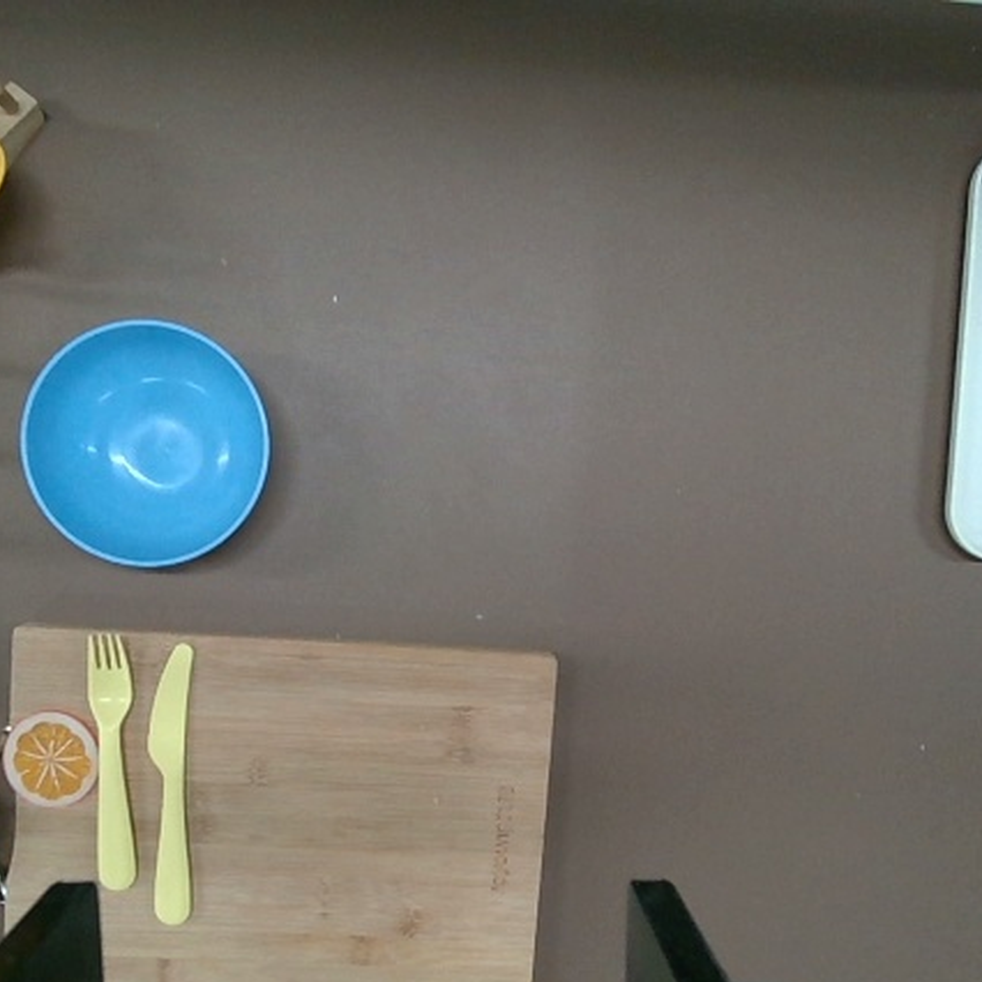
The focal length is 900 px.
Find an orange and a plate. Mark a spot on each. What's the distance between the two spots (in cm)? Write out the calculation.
Orange: at (49, 759), depth ~ 53.3 cm
Plate: at (146, 436), depth ~ 52.5 cm
Difference in the image plane ~ 20.2 cm
Depth difference = 53.3 - 52.5 = 0.8 cm
Total distance = sqrt(difference in the image plane**2 + depth difference**2) = sqrt(20.2**2 + 0.8**2) = 20.2 cm
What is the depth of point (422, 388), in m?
0.55
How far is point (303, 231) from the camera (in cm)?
53.5
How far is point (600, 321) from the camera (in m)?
0.55
